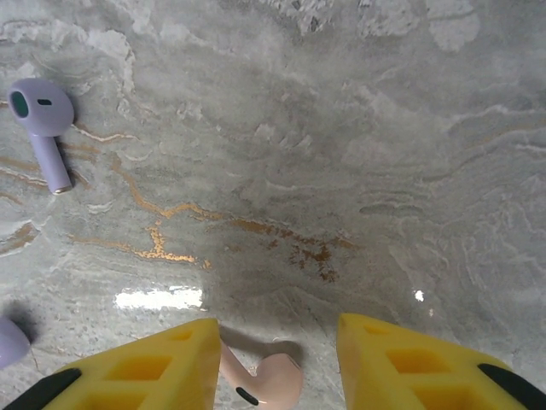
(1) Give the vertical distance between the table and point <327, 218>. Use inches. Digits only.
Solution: 0.0
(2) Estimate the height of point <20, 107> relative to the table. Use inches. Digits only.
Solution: 0.6
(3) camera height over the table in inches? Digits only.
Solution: 3.8
